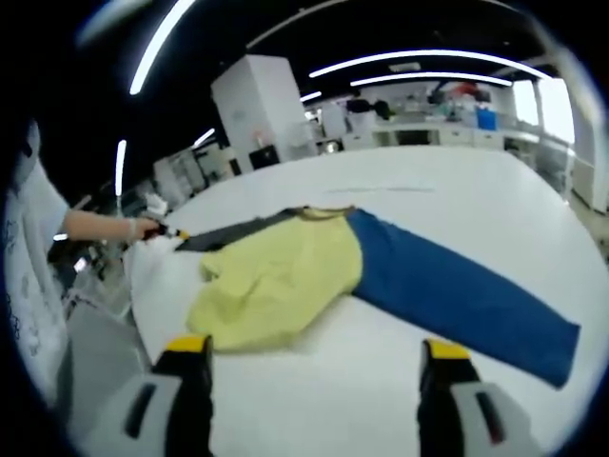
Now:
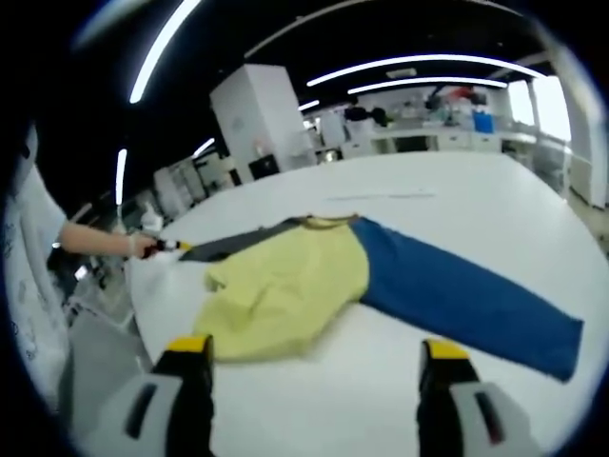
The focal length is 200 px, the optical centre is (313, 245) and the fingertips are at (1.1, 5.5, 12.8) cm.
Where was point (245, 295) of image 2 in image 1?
[239, 285]
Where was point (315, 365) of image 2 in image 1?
[308, 357]
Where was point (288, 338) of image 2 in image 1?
[281, 330]
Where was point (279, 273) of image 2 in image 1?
[275, 263]
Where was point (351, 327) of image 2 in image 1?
[343, 319]
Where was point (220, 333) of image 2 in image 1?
[213, 323]
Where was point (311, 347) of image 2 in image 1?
[302, 338]
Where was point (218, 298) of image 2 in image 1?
[212, 288]
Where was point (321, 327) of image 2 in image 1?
[312, 318]
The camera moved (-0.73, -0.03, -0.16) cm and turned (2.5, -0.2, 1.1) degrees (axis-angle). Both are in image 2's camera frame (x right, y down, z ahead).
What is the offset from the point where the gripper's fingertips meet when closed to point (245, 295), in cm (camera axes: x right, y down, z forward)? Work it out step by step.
Match in image 1: (239, 285)
Lens distortion: small
With the camera's turn undone = (239, 285) rotated by (-2.5, 0.2, -1.1) degrees = (240, 296)
Shift in x = 240 - 245 = -5 px, too small to triangulate
Depth: about 26.6 cm
Right of the camera: about -9.5 cm
Down from the camera: about 7.0 cm
From the fingertips = (right, down, depth) - fingertips = (-9.5, 7.0, 26.6) - (1.1, 5.5, 12.8) = (-10.6, 1.5, 13.8) cm
If I closed now, would that point be between the fingertips? no
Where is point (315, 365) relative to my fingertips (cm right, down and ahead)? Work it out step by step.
Match in image 1: (308, 357)
Lens distortion: too large to triangulate
Depth: about 17.8 cm
Right of the camera: about 0.2 cm
Down from the camera: about 12.2 cm
From the fingertips = (right, down, depth) - fingertips = (0.2, 12.2, 17.8) - (1.1, 5.5, 12.8) = (-0.9, 6.7, 5.0) cm
If I closed now, would that point be between the fingertips? no
